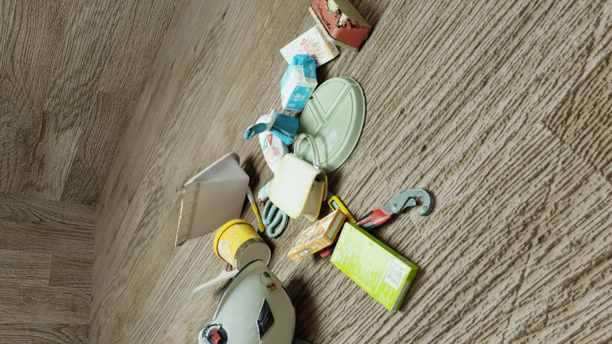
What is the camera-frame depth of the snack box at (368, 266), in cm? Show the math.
Edge pixels: (336, 242), (407, 291)
Actual span across the view ~ 15.0 cm
Apparent span = sqrt((407 - 336)**2 + (291 - 242)**2) = 86 px
Focal length ~ 440 px
Depth = focal length * actual span / apparent span = 440 * 15.0 / 86 = 76.7 cm
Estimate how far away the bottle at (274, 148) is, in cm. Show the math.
Edge pixels: (268, 114), (274, 174)
Actual span across the view ~ 15.8 cm
Apparent span = sqrt((274 - 268)**2 + (174 - 114)**2) = 60 px
Depth = focal length * actual span / apparent span = 440 * 15.8 / 60 = 115.9 cm
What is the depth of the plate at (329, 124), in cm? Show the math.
Edge pixels: (353, 78), (309, 162)
Actual span across the view ~ 21.7 cm
Apparent span = sqrt((353 - 309)**2 + (162 - 78)**2) = 95 px
Depth = focal length * actual span / apparent span = 440 * 21.7 / 95 = 100.5 cm
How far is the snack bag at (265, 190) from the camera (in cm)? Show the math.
Edge pixels: (271, 180), (259, 204)
Actual span across the view ~ 7.1 cm
Apparent span = sqrt((271 - 259)**2 + (204 - 180)**2) = 27 px
Depth = focal length * actual span / apparent span = 440 * 7.1 / 27 = 115.7 cm
